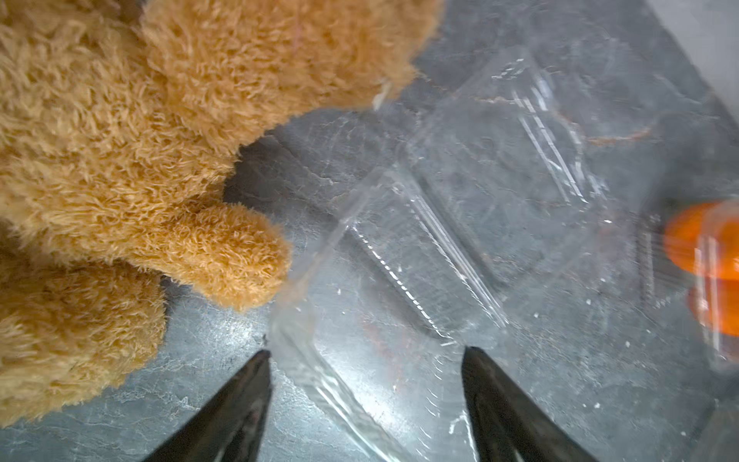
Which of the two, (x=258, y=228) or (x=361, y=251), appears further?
(x=361, y=251)

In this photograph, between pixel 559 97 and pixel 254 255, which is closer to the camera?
pixel 254 255

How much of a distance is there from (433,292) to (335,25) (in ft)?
0.64

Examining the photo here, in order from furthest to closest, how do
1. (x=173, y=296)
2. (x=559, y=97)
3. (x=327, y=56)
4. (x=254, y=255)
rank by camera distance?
(x=559, y=97) → (x=173, y=296) → (x=254, y=255) → (x=327, y=56)

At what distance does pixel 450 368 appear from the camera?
240mm

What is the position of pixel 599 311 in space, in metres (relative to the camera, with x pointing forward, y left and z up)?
(0.259, -0.232, -0.085)

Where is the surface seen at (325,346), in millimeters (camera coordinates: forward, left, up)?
(217, 36, -99)

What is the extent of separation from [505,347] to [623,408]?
0.17 metres

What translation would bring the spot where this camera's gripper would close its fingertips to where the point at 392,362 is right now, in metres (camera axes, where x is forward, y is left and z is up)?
(0.134, -0.021, -0.067)

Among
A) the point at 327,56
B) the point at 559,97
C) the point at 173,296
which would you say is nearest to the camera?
the point at 327,56

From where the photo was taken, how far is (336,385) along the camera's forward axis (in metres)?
0.22

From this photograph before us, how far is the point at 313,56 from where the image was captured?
0.339 ft

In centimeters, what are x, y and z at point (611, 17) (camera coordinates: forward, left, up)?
(21.7, -20.5, 16.1)

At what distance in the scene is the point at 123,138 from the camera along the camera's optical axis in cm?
10.5

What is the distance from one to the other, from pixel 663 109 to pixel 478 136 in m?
0.19

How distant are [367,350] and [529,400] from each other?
172 mm

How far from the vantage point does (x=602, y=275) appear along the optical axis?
0.25 metres

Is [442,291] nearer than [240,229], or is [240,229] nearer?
[240,229]

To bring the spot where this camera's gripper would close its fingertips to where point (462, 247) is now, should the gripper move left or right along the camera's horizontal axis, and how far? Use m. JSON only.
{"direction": "right", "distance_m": 0.082}

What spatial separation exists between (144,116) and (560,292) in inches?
12.87

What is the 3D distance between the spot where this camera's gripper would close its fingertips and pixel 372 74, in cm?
11.1

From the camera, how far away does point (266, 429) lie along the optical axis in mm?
219

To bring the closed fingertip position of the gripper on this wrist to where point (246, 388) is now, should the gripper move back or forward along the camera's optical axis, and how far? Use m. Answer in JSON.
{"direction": "back", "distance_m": 0.020}

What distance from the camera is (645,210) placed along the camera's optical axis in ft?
0.82

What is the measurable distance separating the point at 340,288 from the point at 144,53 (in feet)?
0.56

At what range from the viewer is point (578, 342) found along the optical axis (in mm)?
260

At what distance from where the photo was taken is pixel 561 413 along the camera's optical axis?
27.0cm
